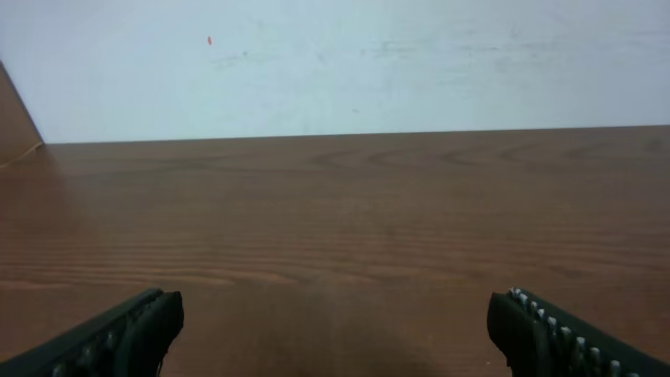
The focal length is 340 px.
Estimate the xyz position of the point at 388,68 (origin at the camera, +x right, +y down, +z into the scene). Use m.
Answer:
(0.084, -0.198, 0.558)

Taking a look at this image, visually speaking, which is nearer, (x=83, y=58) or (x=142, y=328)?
(x=142, y=328)

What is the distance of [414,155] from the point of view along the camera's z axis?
1.761 feet

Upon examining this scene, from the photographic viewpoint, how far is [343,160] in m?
0.53

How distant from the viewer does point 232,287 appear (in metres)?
0.32

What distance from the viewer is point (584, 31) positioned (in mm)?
535

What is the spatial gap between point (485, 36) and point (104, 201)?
61.0 centimetres

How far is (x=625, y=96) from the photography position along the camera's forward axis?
59.1 cm

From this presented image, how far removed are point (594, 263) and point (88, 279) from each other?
0.49m

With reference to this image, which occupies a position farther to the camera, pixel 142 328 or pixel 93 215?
pixel 93 215

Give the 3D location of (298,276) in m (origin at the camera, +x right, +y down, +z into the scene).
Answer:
(-0.037, 0.084, 0.326)

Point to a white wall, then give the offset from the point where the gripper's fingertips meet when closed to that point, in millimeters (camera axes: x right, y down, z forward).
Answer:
(335, 63), offset (-3, -238, 457)

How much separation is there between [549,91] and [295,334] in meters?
0.58

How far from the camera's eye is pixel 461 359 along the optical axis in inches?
9.89

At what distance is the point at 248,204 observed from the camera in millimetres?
432

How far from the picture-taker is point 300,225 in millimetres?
393

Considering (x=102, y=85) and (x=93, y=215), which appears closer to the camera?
(x=93, y=215)

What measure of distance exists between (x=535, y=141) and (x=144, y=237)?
0.59 m
